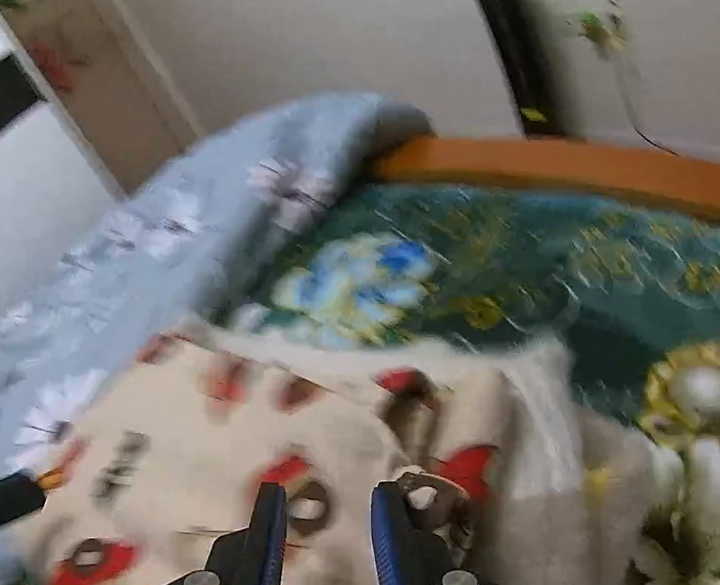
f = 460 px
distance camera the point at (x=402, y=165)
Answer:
26.6 inches.
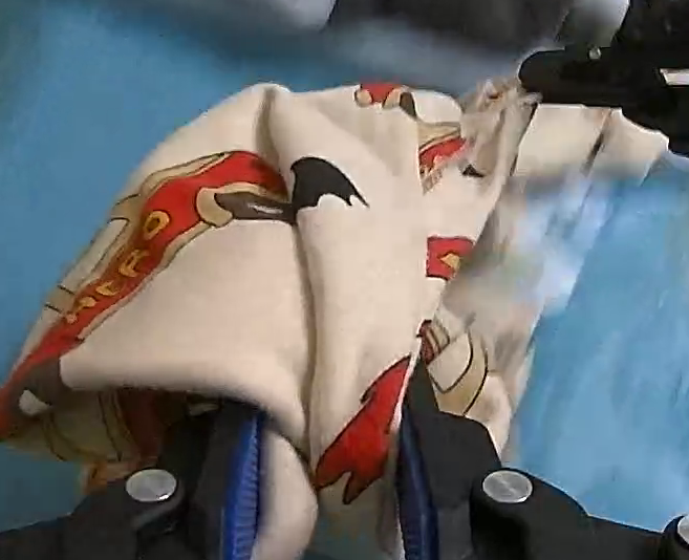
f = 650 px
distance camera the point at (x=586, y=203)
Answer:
18.3 inches.
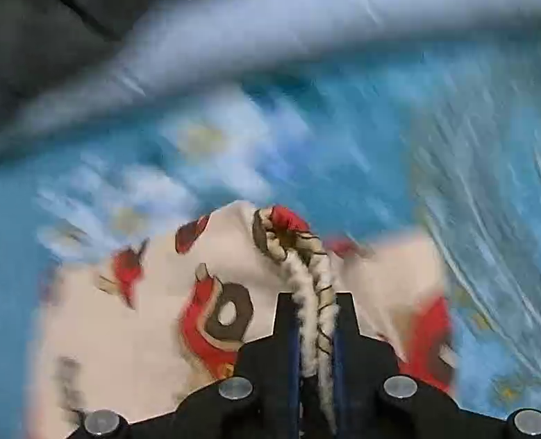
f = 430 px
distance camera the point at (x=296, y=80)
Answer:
10.2 inches.
